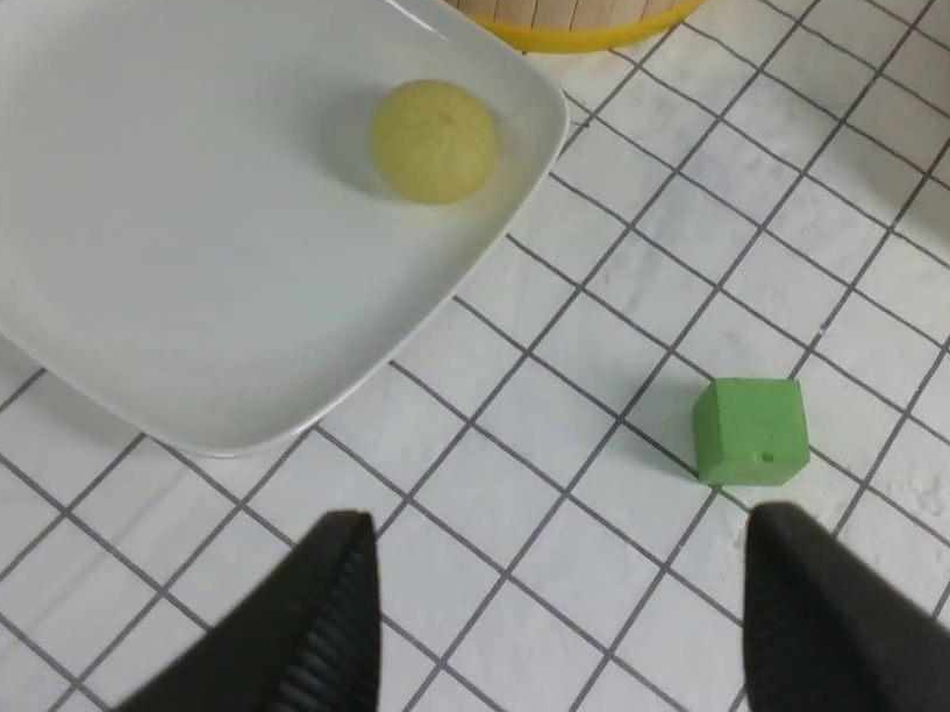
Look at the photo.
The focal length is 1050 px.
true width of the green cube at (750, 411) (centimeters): 4
